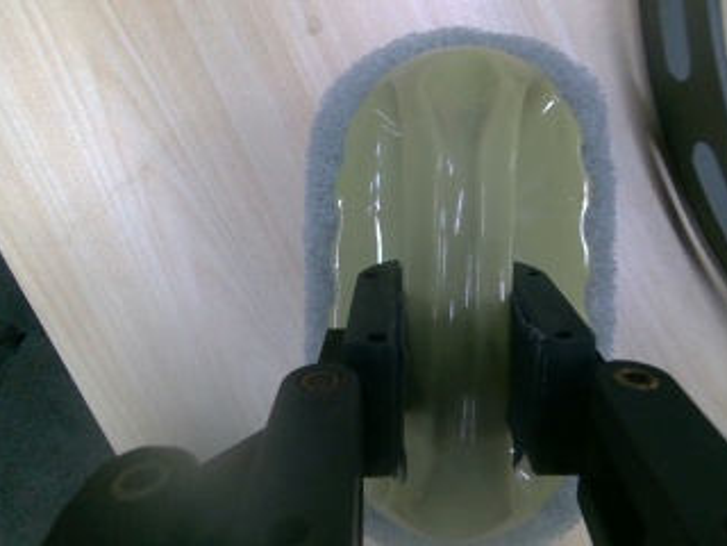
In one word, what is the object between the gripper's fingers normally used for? Cleaning
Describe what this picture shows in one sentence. Two black gripper fingers are on either side of the raised handle of an olive-green scrubber with a grey sponge edge, on a light wood-grain surface.
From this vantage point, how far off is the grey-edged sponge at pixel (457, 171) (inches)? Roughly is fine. 3
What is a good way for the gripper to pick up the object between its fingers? Squeeze the raised middle ridge
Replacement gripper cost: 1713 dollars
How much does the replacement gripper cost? 1713 dollars
